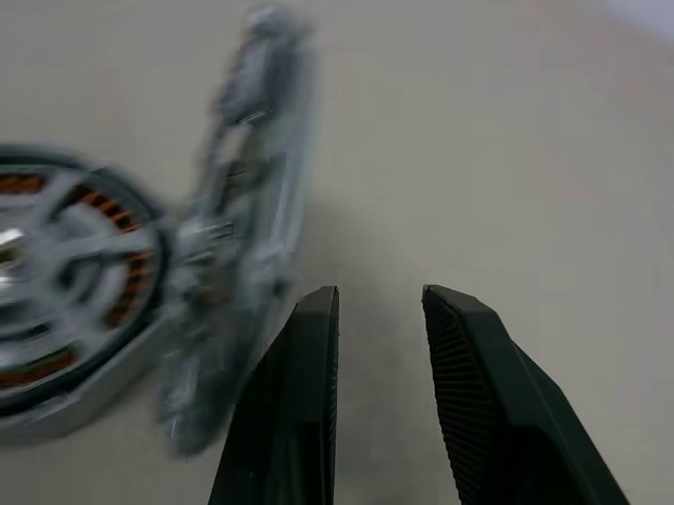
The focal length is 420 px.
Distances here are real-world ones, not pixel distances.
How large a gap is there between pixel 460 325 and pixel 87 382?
10.3 cm

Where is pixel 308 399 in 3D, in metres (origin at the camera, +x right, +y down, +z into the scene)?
(-0.004, 0.022, 0.062)

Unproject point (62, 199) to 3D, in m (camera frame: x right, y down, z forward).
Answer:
(-0.091, -0.018, 0.139)

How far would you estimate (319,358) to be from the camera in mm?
68

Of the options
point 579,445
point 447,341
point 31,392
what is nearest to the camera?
point 579,445

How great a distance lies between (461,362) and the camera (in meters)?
0.073

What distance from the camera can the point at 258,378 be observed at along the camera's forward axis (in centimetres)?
6.7

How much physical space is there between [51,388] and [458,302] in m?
0.110

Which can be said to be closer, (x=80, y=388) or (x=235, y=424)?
(x=235, y=424)

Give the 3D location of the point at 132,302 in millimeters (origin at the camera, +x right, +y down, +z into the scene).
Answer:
(-62, 16, 128)

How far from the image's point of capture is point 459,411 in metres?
0.074

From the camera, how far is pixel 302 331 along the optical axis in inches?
2.88

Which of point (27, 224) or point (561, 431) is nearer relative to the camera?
point (561, 431)

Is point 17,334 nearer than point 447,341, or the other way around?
point 447,341

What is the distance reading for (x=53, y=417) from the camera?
112mm

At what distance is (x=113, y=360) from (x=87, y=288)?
25mm

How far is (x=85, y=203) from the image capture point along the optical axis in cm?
14.2

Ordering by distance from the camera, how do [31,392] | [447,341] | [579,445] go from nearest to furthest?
1. [579,445]
2. [447,341]
3. [31,392]

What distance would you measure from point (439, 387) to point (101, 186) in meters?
0.130

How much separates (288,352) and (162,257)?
8.7cm

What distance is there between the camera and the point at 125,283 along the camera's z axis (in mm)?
132

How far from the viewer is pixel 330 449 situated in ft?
0.201

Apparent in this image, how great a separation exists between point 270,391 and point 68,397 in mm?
83
